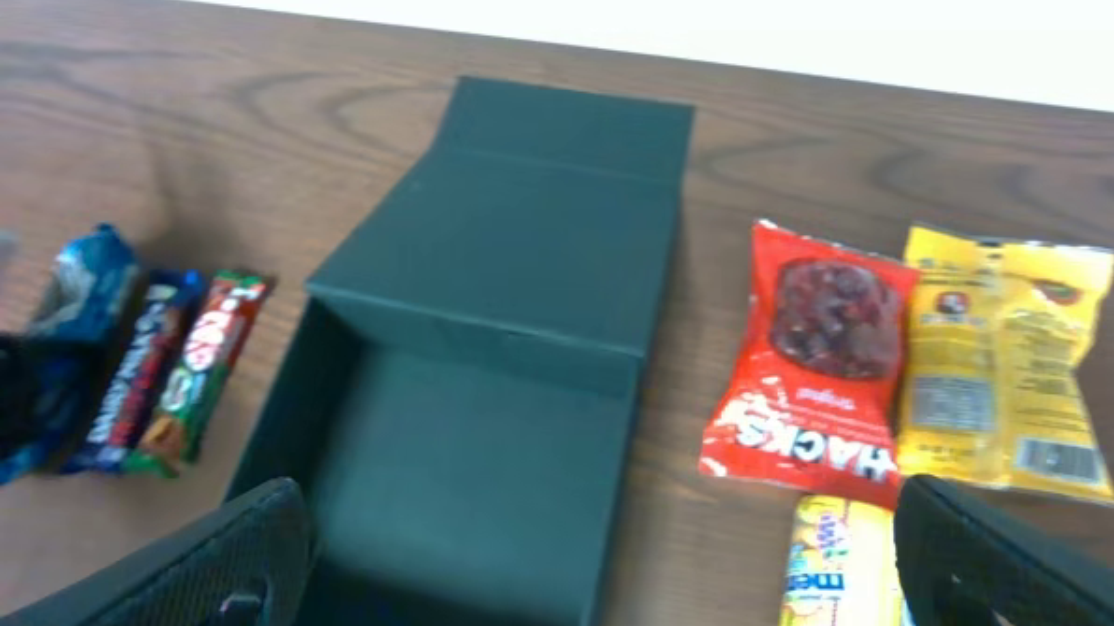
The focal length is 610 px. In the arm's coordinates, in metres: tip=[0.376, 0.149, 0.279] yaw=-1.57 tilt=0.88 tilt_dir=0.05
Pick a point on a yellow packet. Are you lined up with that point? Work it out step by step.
Yellow packet: at (1006, 294)
Spot straight below the gripper: (623, 577)
Error right in the picture ≈ 0.240 m
Error up in the picture ≈ 0.160 m
Picture right, in the arm's axes = (cos(yaw), sin(yaw)) = (cos(-1.57), sin(-1.57)) = (0.001, -1.000)
Picture up, in the arm's axes = (-sin(yaw), cos(yaw)) = (1.000, 0.001)
Move = error right · picture right + error up · picture up = 0.240 · (0.001, -1.000) + 0.160 · (1.000, 0.001) = (0.160, -0.240) m
Target = tip + move = (0.376, 0.149) + (0.160, -0.240) = (0.536, -0.091) m
Length of the move = √(0.160² + (-0.240)²) = 0.288 m
Lined up (within 0.02 m)? 0.288 ≥ 0.02, so no
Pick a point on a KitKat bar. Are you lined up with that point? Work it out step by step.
KitKat bar: at (169, 447)
Spot straight below the gripper: (623, 577)
Error right in the picture ≈ -0.283 m
Error up in the picture ≈ 0.070 m
Picture right, in the arm's axes = (cos(yaw), sin(yaw)) = (cos(-1.57), sin(-1.57)) = (0.001, -1.000)
Picture up, in the arm's axes = (-sin(yaw), cos(yaw)) = (1.000, 0.001)
Move = error right · picture right + error up · picture up = -0.283 · (0.001, -1.000) + 0.070 · (1.000, 0.001) = (0.070, 0.283) m
Target = tip + move = (0.376, 0.149) + (0.070, 0.283) = (0.446, 0.432) m
Length of the move = √(0.070² + 0.283²) = 0.292 m
Lined up (within 0.02 m)? 0.292 ≥ 0.02, so no
